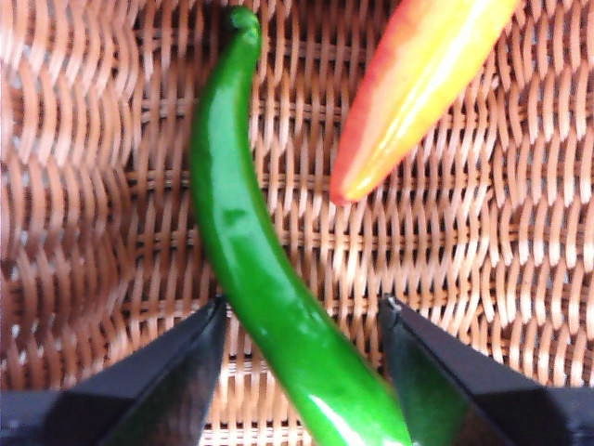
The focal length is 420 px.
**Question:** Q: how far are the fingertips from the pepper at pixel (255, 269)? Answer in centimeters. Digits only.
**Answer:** 2.4

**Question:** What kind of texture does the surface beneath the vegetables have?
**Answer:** Woven, like wicker

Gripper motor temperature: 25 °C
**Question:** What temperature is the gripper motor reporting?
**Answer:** 25 °C

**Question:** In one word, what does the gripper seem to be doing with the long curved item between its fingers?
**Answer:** Grasping

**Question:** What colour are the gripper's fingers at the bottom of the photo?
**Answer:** Black or dark grey

